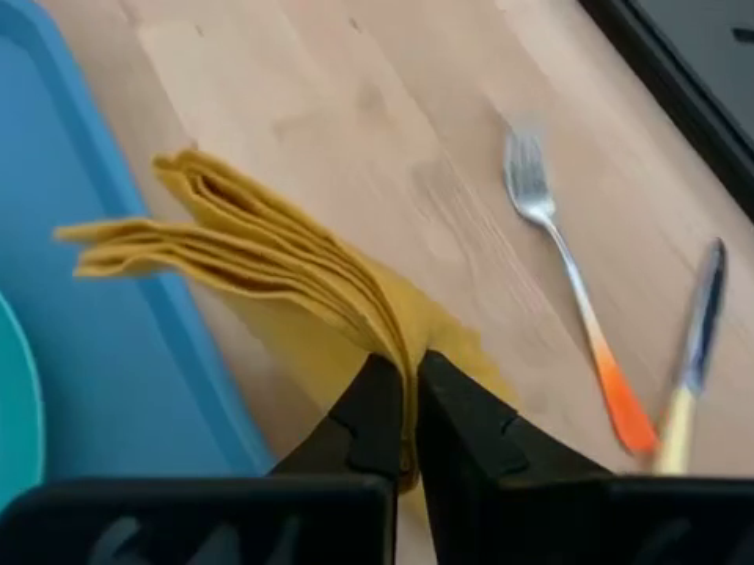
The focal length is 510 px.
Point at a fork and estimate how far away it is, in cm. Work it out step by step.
Location: (528, 189)
Endpoints: (509, 132), (638, 453)
Apparent size = sqrt((638 - 509)^2 + (453 - 132)^2) = 346 px
True size ≈ 20.3 cm
Depth = focal length * true size / apparent size = 510 * 20.3 / 346 = 29.9 cm
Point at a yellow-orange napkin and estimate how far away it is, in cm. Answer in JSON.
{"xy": [325, 305], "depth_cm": 10.8}
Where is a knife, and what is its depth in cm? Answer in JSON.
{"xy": [679, 426], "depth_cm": 27.4}
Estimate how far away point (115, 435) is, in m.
0.24
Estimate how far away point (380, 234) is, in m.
0.29
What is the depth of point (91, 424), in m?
0.24
